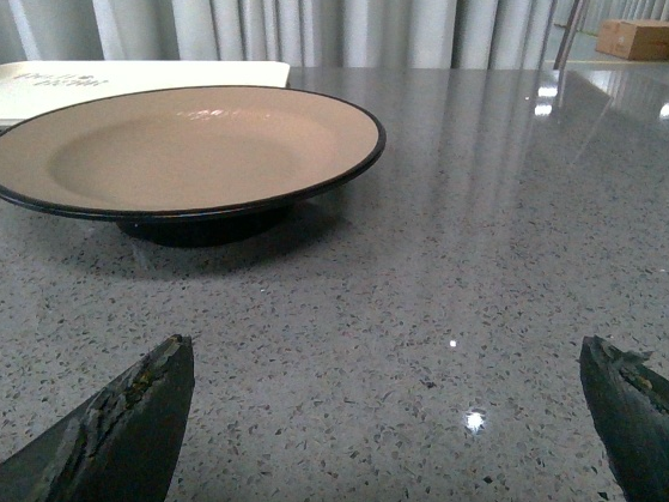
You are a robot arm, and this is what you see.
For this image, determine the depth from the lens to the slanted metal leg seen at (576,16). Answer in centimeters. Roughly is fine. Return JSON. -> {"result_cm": 74}
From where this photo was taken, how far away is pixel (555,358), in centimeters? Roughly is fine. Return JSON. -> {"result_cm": 20}
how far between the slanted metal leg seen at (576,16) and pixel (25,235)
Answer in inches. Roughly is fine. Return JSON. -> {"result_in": 32}
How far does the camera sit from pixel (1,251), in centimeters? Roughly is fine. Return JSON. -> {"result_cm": 26}
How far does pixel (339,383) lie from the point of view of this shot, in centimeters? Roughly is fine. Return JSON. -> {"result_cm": 18}
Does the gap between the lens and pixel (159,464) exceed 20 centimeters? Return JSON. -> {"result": false}
